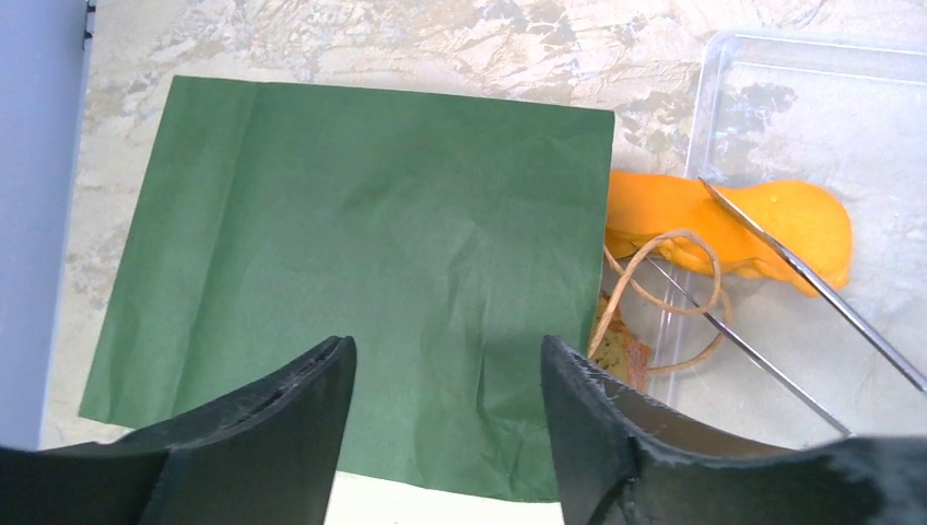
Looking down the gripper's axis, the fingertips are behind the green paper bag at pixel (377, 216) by 11.0 cm.
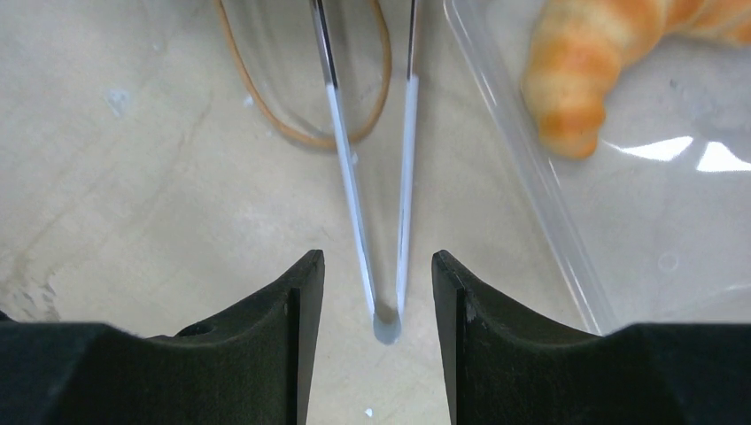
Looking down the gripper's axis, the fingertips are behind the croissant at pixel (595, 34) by 8.2 cm.
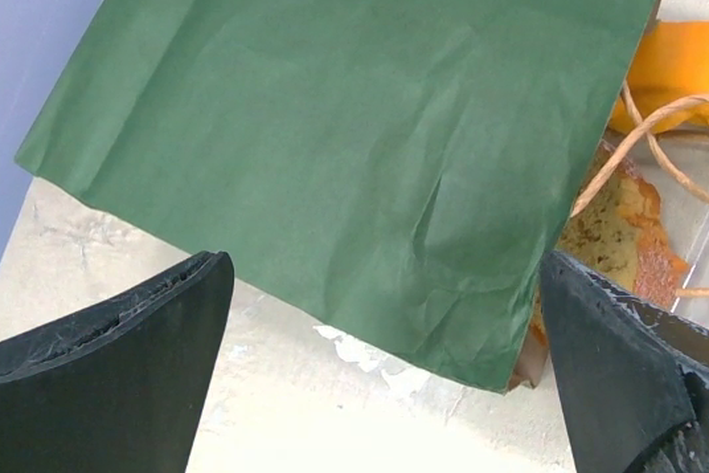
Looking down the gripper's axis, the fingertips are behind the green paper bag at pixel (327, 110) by 10.0 cm.
